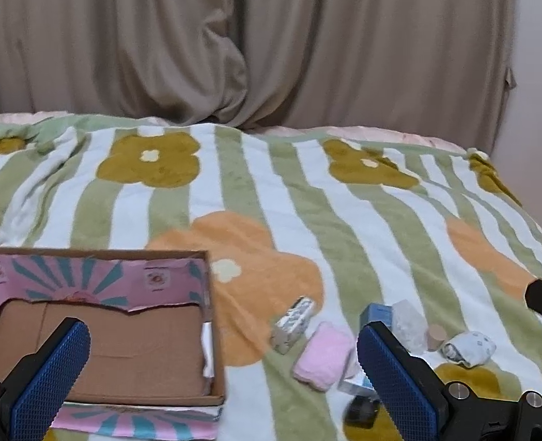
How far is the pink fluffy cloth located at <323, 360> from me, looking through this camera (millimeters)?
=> About 332 mm.
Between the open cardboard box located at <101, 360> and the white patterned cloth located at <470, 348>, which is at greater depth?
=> The white patterned cloth.
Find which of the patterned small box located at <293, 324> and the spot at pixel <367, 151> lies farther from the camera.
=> The spot at pixel <367, 151>.
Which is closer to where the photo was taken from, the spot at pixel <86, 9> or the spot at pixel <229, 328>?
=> The spot at pixel <229, 328>.
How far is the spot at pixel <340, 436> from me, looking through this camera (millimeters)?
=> About 287 mm.
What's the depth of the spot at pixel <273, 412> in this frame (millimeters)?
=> About 303 mm.
